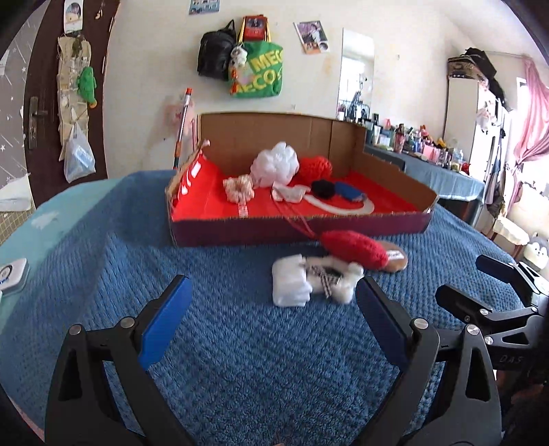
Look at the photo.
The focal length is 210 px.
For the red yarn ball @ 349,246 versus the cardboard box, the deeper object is the cardboard box.
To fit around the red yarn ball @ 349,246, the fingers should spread 3.1 cm.
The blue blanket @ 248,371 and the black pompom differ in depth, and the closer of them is the blue blanket.
